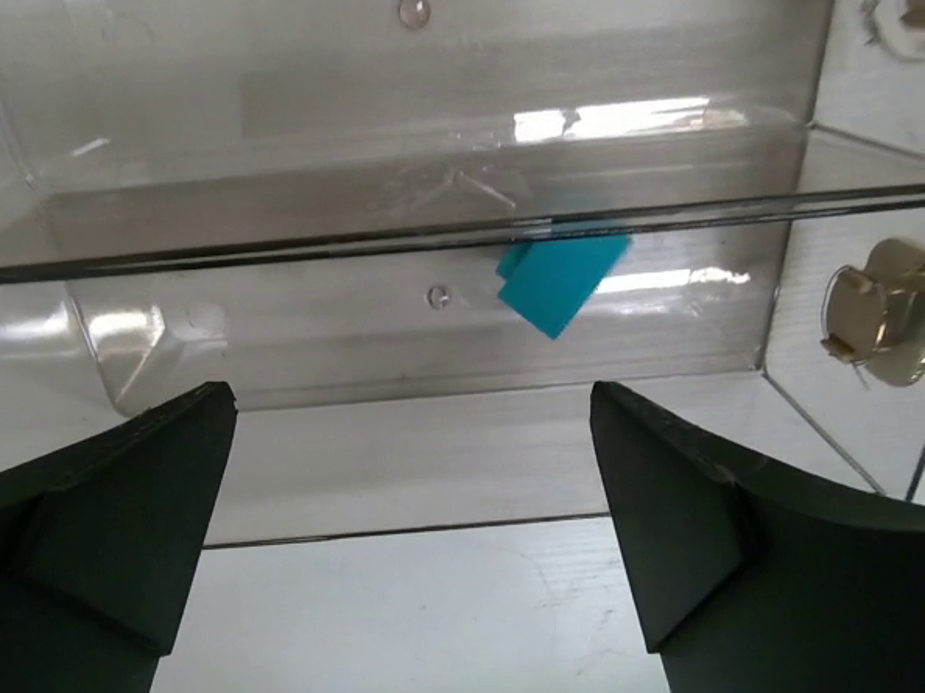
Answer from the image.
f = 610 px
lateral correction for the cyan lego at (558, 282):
right
